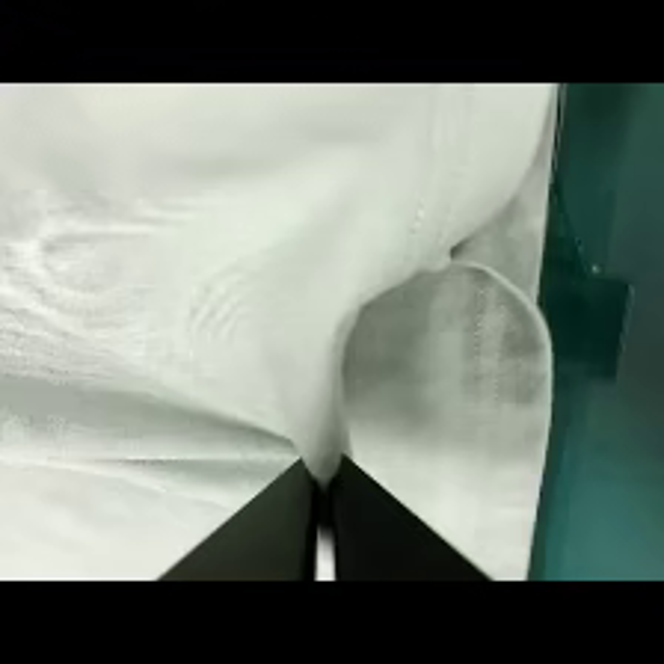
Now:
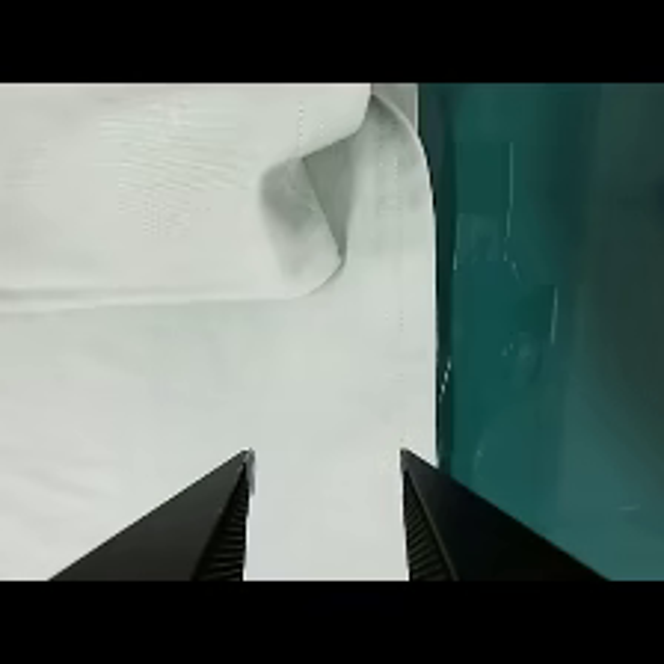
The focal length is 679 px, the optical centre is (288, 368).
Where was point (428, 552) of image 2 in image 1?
on the gripper
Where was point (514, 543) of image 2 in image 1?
on the gripper
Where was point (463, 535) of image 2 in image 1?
on the gripper
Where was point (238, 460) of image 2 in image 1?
on the gripper
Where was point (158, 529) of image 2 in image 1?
on the gripper
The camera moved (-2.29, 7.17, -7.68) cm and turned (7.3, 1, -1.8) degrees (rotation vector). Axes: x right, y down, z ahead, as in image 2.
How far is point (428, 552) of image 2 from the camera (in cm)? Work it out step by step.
Match in image 1: it moves with the camera, so can't triangulate
Depth ≈ 13.9 cm
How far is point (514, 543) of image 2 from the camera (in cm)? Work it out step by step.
Match in image 1: it moves with the camera, so can't triangulate
Depth ≈ 11.9 cm
